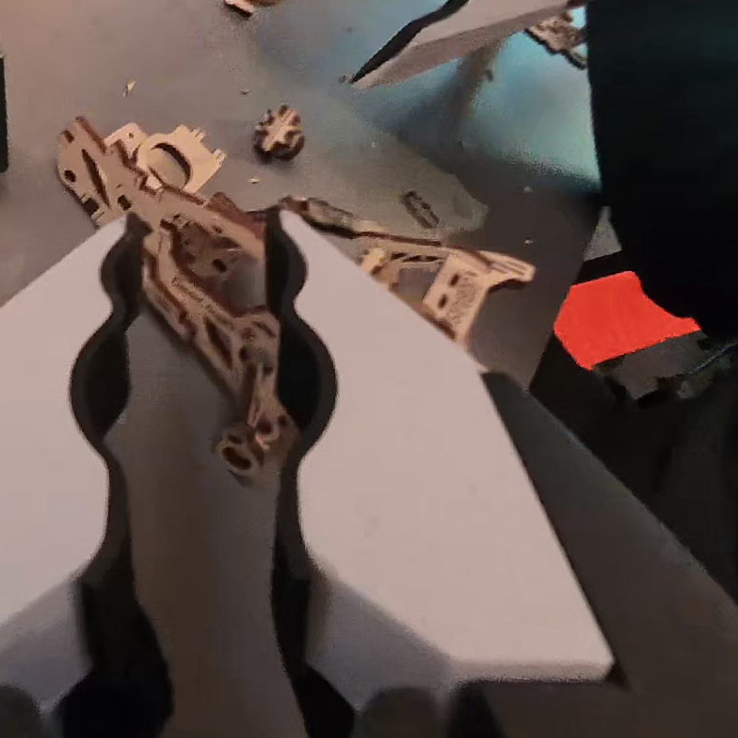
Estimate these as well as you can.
Operator: depth check: the point at (28, 377) vs the point at (247, 381), which is farther
Robot: point at (247, 381)
Operator: Compute the norm of the vector from the point at (28, 377) to the partly built wooden model at (217, 302). I need it in cm. Just the number.
Robot: 10.0
Operator: If I'm looking through this camera, how far away is the partly built wooden model at (217, 302)? I need it in cm. Just the number.
Robot: 18.4
Operator: Find the depth of the point at (126, 6). I need it in cm. Just the number.
Robot: 20.1
Operator: Compare the point at (463, 500) with the point at (383, 731): which one is closer to the camera?
Robot: point at (383, 731)
Operator: How far does the camera sit from the point at (379, 403)? I need it in cm. Just the number.
Robot: 9.2
Operator: Any idea how far the point at (463, 500) is from the point at (383, 731)? I need it in cm. Just the number.
Robot: 2.7
